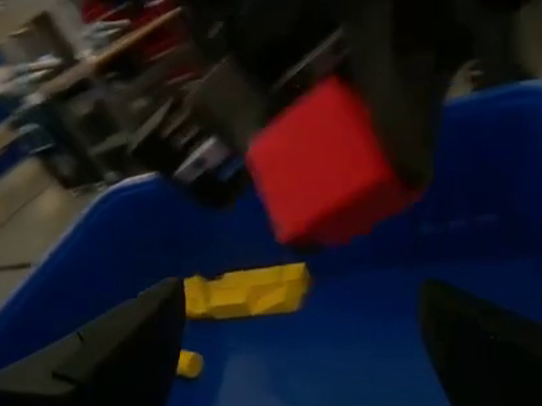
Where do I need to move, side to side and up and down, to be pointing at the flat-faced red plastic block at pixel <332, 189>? Move the gripper 6 mm to the right and 26 mm up.
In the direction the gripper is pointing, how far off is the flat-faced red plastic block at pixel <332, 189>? 9 mm more.
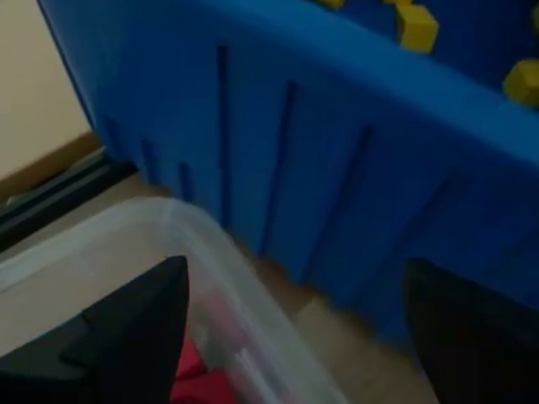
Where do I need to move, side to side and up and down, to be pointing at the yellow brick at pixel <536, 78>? Move the gripper 213 mm to the right and 25 mm up.
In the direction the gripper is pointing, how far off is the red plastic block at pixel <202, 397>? 79 mm more.
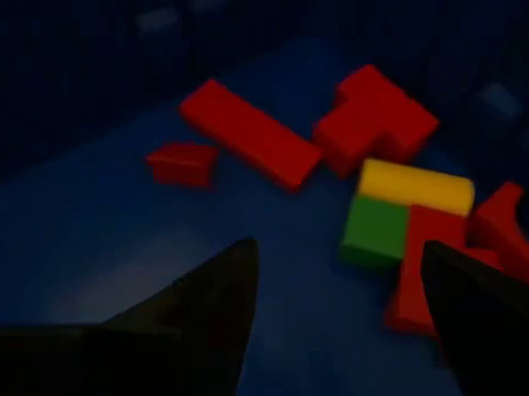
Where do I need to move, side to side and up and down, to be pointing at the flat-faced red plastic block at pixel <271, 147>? Move the gripper 31 mm to the left and 1 mm up.
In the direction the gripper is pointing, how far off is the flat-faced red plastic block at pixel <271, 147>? 121 mm more.
